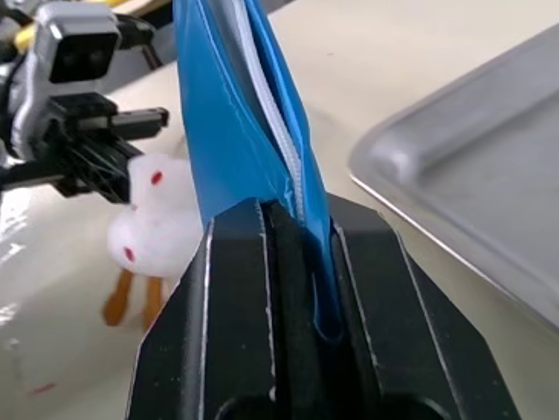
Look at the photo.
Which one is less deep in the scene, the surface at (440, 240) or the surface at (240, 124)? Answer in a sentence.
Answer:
The surface at (240, 124) is nearer.
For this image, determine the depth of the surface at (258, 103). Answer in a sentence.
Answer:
The surface at (258, 103) sits about 4.0 inches away.
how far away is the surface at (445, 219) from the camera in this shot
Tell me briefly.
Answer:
11.4 inches, roughly.
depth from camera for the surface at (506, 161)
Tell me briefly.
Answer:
Maybe 12.5 inches.
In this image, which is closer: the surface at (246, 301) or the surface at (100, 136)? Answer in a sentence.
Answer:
The surface at (246, 301) is closer to the camera.
